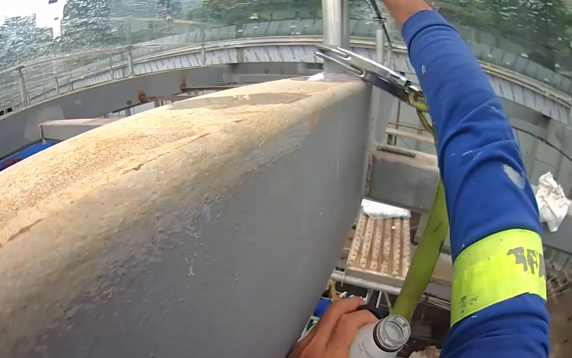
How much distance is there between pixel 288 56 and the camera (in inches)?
110.55

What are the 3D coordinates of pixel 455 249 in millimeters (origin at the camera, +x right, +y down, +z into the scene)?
(139, 52, 183)

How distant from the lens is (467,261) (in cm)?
16.4

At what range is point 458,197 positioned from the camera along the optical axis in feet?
0.62

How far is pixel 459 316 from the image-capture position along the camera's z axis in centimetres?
15.4

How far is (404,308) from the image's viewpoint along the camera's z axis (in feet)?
1.42

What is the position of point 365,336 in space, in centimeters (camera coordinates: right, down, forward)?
(7.3, 13.1, 19.8)

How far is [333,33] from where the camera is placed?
1.309 feet

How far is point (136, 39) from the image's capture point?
5.561 ft

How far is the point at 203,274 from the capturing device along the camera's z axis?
0.09 metres

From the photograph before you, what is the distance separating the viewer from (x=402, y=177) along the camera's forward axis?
0.52 metres

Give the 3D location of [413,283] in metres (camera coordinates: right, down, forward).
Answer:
(0.237, 0.180, 0.426)
